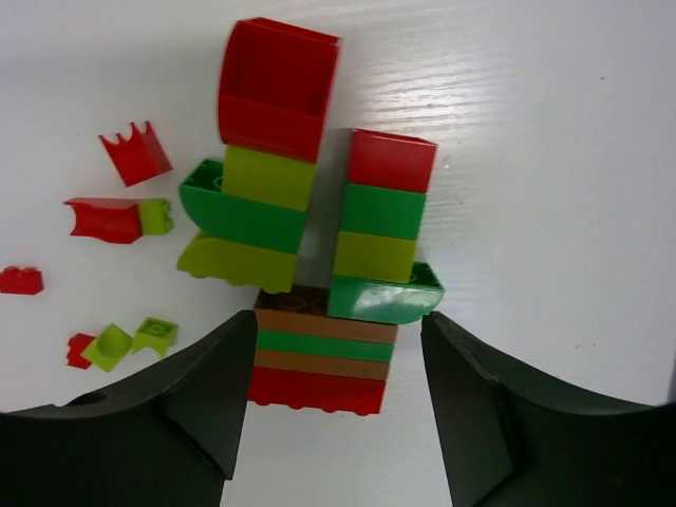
If a tool sits on the right side of the green lego at (x=111, y=345) in the camera's view and pushes it sideways, will the green lego at (x=111, y=345) move away from the gripper?

Yes.

Which way should the green lego at (x=111, y=345) be pushed to move it toward the middle of the photo, right or left?

Right.

If you read the image row by row starting at the top edge, which of the green lego at (x=111, y=345) or the lime brick at (x=259, y=176) comes up first?

The lime brick.

Would the lego block at (x=278, y=71) take up less of the picture if it were relocated to the green lego at (x=111, y=345)'s position?

Yes.

After rotating the photo 90 degrees counterclockwise, is the lime brick at (x=259, y=176) lower or higher than the green brick at (x=374, y=210)?

Lower.

If the picture were mirrored top-to-bottom, would the green brick at (x=374, y=210) then sit nearer the bottom edge than the green lego at (x=111, y=345)?

Yes.

